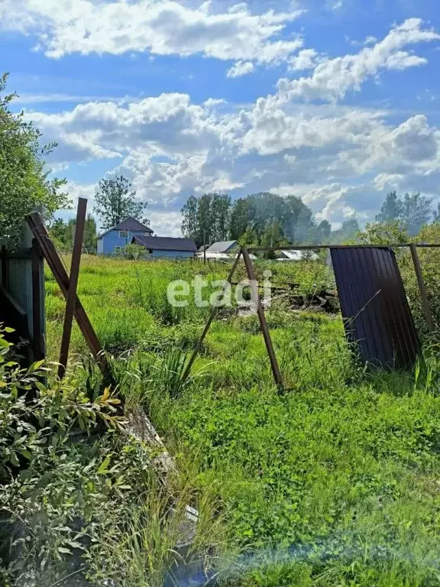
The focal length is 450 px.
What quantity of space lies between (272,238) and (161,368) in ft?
138

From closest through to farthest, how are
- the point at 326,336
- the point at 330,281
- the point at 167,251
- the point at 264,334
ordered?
1. the point at 264,334
2. the point at 326,336
3. the point at 330,281
4. the point at 167,251

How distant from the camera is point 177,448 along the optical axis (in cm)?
315

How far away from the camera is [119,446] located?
2.84m

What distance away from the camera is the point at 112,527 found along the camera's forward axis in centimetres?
220

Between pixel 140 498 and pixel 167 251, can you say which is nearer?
pixel 140 498

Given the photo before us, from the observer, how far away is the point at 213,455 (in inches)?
122

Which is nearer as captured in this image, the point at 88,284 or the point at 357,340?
the point at 357,340

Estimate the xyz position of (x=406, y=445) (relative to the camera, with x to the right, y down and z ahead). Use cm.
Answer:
(141, 115, 337)

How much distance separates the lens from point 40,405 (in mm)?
2100

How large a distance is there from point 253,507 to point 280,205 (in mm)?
73620

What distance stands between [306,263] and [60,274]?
48.5 ft

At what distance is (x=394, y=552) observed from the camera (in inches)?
85.9

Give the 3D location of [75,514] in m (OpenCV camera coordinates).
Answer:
(-0.63, 0.96, 1.96)

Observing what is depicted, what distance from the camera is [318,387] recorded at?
184 inches

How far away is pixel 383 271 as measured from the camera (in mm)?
5547

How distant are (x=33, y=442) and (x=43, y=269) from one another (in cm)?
180

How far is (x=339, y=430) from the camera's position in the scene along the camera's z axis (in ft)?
11.6

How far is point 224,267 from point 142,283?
26.3 ft

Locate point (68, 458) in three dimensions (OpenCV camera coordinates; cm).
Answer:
(-74, 81, 218)

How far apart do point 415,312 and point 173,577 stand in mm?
5257

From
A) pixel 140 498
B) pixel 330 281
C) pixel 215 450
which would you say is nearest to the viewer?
pixel 140 498

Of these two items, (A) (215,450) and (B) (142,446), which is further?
(A) (215,450)
